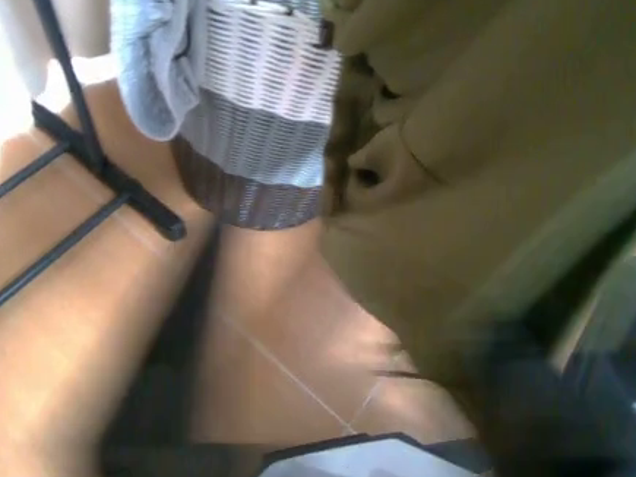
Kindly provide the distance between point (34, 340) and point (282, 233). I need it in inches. 17.5
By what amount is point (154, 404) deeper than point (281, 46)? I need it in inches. 7.3
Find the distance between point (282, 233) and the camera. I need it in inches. 34.9
